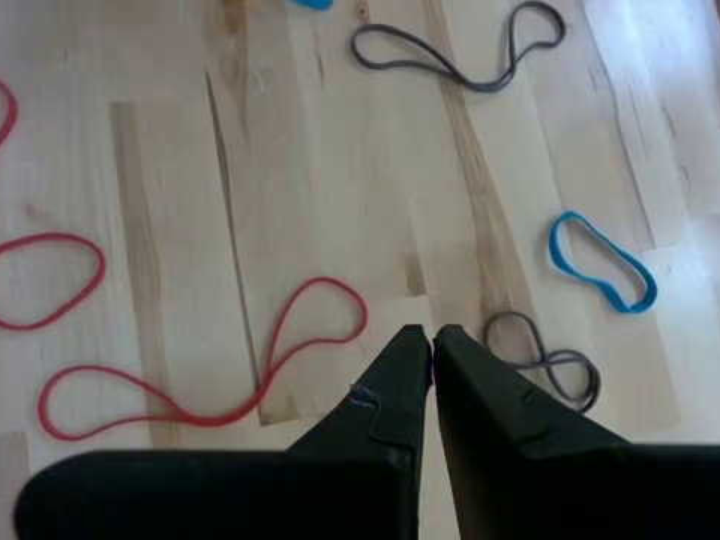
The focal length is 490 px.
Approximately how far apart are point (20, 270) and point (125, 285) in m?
0.040

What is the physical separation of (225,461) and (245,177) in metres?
0.209

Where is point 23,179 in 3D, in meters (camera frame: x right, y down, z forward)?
(-0.142, -0.038, 0.213)

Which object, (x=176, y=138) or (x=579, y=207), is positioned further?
(x=579, y=207)

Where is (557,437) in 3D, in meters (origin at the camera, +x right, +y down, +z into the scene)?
(0.025, 0.021, 0.060)

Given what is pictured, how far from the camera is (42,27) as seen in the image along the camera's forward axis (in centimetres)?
22.5

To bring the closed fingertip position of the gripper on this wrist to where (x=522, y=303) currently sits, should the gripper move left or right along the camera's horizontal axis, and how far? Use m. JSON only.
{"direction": "right", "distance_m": 0.067}

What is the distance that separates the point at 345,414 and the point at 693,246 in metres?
0.293

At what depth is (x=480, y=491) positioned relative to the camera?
2.85 inches

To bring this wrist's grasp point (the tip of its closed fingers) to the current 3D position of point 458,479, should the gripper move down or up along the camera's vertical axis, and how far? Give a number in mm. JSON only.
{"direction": "down", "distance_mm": 19}

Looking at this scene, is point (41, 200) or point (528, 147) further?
point (528, 147)

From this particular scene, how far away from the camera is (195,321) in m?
0.217

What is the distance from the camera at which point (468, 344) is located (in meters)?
0.093

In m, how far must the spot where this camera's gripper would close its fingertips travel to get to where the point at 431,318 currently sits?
0.131

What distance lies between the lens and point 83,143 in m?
0.220

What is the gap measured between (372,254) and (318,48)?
0.110 meters

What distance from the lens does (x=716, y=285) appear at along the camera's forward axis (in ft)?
0.904

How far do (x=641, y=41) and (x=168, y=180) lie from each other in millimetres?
294

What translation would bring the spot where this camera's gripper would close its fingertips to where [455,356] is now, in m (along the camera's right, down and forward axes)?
(0.000, -0.003, -0.022)

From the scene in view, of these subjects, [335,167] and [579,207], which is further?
[579,207]

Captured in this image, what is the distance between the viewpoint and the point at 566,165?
269 mm

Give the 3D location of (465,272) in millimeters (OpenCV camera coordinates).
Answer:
(54, 1, 245)

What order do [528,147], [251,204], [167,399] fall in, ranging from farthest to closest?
[528,147] > [251,204] > [167,399]

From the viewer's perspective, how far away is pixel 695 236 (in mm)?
278

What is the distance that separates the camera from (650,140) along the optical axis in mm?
284

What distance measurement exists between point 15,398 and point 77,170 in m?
0.097

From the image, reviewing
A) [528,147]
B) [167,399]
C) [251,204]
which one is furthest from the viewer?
[528,147]
